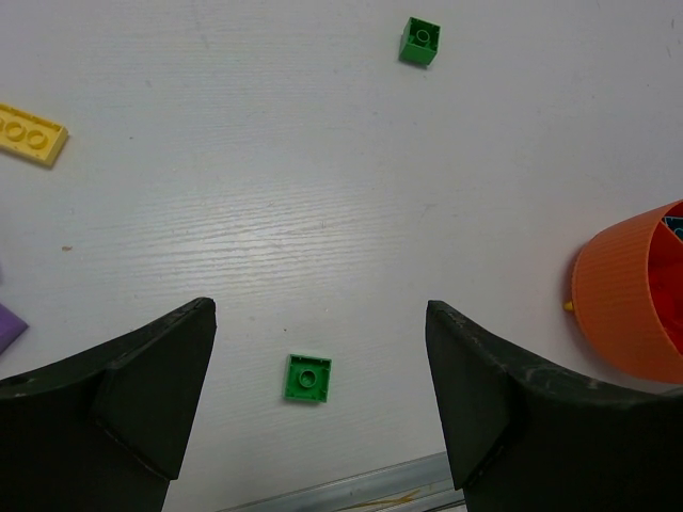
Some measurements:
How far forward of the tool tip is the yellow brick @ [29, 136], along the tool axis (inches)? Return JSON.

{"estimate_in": 7.5}

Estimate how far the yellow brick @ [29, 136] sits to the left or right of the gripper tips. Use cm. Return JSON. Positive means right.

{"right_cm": -22.8}

